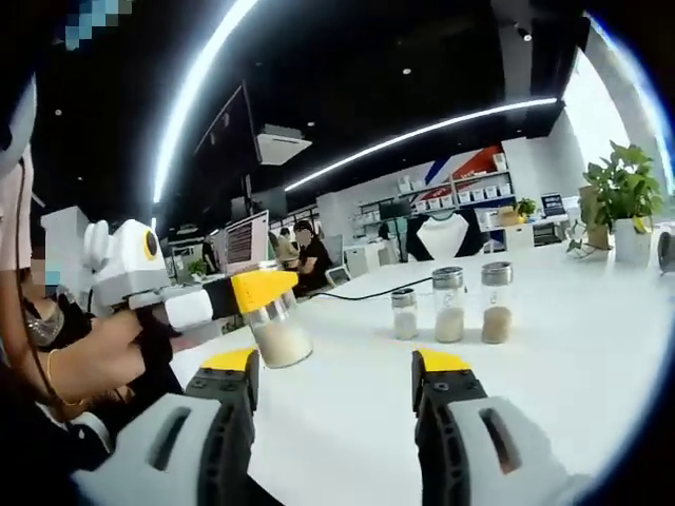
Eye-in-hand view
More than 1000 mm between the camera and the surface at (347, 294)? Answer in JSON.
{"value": false}
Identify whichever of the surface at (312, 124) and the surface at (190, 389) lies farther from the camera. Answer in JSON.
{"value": "surface at (312, 124)"}
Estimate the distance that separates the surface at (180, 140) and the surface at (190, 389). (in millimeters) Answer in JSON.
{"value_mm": 3519}
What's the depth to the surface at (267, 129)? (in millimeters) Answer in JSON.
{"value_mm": 2620}
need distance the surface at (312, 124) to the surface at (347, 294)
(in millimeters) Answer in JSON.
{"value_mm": 2959}
